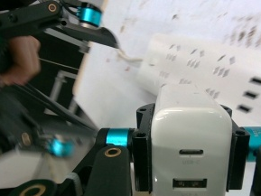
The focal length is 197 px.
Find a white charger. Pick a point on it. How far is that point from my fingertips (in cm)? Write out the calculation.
Where the fingertips would meet: at (176, 123), depth ~ 11.2 cm
White charger: at (191, 164), depth ~ 7.7 cm
Forward = object depth - fingertip depth = 7.7 - 11.2 = -3.5 cm
Right of the fingertips ~ 0.3 cm
Down from the fingertips ~ 1.4 cm
Straight-line distance = sqrt(forward**2 + right**2 + down**2) = sqrt((-3.5)**2 + 0.3**2 + 1.4**2) = 3.8 cm
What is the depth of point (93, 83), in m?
0.49
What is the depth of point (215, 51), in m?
0.22
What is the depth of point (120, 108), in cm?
38.2
